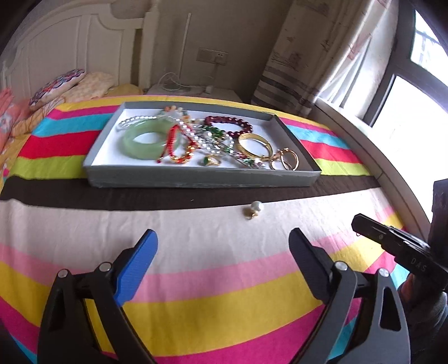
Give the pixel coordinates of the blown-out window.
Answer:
[414,117]

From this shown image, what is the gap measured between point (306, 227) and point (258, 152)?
0.13 metres

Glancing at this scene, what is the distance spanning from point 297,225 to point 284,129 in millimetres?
188

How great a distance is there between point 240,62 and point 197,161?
0.98 m

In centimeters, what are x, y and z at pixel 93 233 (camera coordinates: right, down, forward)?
(-11.9, 4.5, 12.1)

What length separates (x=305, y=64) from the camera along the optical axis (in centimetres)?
60.1

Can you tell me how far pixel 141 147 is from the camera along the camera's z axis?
0.597 feet

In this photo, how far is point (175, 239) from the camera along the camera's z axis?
14.1cm

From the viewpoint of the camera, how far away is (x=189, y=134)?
215mm

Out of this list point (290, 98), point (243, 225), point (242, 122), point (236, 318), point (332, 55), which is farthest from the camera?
point (290, 98)

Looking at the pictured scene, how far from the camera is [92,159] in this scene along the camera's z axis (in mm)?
148

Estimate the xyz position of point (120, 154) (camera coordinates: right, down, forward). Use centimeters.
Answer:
(-13.0, -3.8, 19.0)

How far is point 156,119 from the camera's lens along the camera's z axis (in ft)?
0.74

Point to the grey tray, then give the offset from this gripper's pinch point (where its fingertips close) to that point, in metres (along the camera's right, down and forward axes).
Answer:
(196, 179), offset (-0.027, -0.040, 0.043)

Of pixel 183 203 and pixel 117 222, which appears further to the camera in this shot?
pixel 183 203

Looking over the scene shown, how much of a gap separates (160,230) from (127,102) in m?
0.23

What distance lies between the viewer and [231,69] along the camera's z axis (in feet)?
2.93

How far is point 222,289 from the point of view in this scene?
120 millimetres

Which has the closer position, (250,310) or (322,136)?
(250,310)
